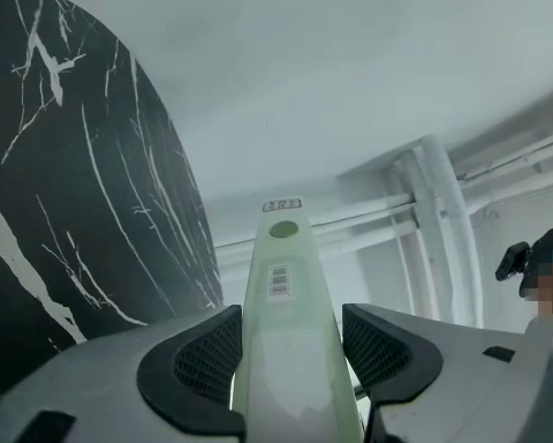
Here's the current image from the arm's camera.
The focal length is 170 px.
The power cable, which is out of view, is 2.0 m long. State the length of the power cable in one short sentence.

The power cable is 2.0 m long.

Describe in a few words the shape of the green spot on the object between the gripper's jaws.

A small oval

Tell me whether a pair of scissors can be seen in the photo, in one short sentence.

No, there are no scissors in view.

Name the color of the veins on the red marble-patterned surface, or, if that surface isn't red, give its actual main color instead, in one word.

Black

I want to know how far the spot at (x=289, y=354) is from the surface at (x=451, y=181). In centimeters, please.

121.8 centimeters

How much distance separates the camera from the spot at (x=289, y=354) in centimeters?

7.4 centimeters

